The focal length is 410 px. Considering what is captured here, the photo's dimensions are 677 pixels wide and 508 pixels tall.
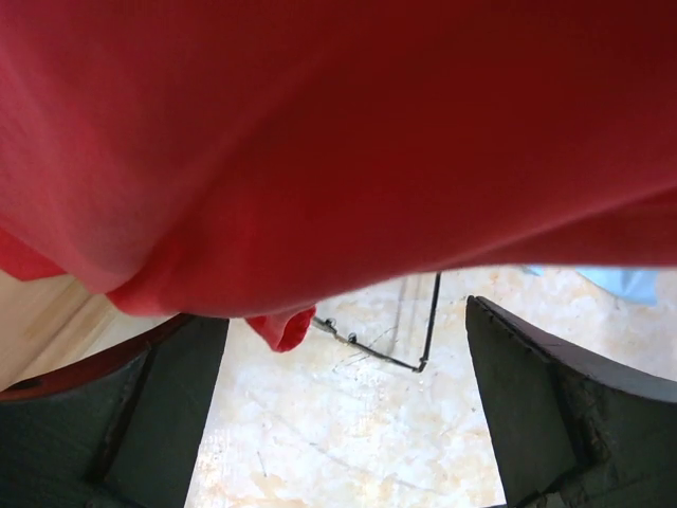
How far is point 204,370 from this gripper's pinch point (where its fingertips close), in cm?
5.2

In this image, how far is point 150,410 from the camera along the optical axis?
0.304ft

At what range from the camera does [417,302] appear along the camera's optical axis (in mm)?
369

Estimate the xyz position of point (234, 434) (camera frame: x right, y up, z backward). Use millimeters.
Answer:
(-82, -134, -307)

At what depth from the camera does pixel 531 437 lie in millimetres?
97

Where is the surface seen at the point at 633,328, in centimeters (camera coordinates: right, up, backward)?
(31.8, -8.1, -44.9)

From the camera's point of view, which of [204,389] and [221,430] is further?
[221,430]

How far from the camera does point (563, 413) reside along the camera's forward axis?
0.082 metres

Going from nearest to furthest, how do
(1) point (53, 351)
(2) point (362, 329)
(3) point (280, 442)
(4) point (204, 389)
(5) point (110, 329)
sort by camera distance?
(4) point (204, 389)
(1) point (53, 351)
(5) point (110, 329)
(3) point (280, 442)
(2) point (362, 329)

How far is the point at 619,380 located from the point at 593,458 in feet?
0.049

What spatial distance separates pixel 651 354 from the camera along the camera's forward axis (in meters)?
0.453

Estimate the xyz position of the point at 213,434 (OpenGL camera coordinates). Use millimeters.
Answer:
(-96, -132, -302)

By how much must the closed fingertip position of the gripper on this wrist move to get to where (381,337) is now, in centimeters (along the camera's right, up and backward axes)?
(3.1, -5.1, -20.5)

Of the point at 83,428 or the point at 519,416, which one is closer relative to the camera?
the point at 83,428

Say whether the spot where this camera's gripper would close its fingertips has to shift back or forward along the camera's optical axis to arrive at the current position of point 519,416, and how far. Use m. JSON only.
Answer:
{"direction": "back", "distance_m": 0.046}

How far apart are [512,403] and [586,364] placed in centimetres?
2.8

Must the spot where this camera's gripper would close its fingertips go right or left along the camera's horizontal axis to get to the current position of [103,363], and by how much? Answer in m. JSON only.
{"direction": "left", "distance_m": 0.053}

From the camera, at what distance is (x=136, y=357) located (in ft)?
0.298

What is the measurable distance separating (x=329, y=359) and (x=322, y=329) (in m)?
0.025

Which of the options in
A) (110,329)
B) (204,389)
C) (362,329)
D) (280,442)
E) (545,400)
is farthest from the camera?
(362,329)

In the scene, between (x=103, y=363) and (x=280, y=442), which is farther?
(x=280, y=442)

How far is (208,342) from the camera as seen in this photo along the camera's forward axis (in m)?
0.131

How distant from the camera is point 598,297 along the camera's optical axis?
438 mm

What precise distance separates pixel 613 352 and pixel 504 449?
1.333ft

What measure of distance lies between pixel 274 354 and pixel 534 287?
0.265 metres

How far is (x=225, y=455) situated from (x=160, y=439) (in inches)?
9.25

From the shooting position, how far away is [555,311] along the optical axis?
41.7 cm
